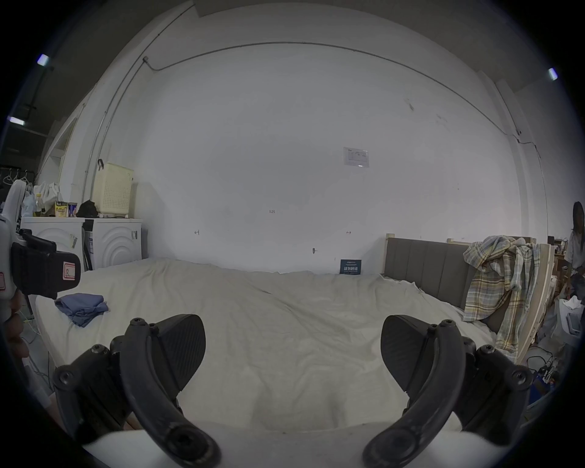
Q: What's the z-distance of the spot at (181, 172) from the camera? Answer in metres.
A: That's 1.31m.
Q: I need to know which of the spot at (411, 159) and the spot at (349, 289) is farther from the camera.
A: The spot at (411, 159) is deeper.
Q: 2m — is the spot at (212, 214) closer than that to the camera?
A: yep
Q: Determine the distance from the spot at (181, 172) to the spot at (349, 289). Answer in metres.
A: Somewhere around 1.64m.
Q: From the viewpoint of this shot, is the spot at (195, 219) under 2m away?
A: yep
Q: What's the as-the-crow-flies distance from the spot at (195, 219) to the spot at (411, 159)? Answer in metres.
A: Looks like 2.03m.
